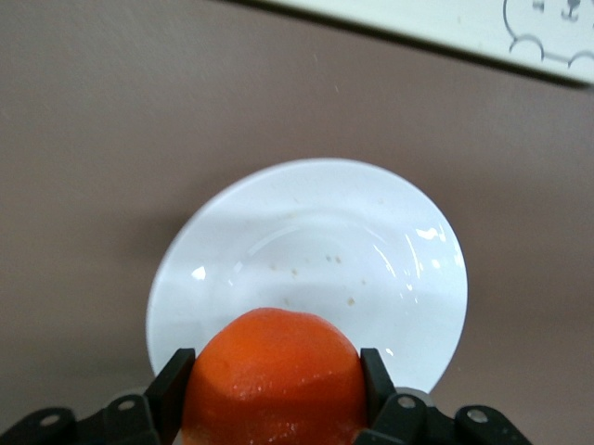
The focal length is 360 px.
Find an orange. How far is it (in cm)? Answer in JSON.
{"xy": [277, 379], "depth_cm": 11.9}
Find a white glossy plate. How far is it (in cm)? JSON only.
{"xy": [332, 238], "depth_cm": 26.1}
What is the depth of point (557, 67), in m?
0.274
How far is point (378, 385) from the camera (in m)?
0.123
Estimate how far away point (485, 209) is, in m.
0.292
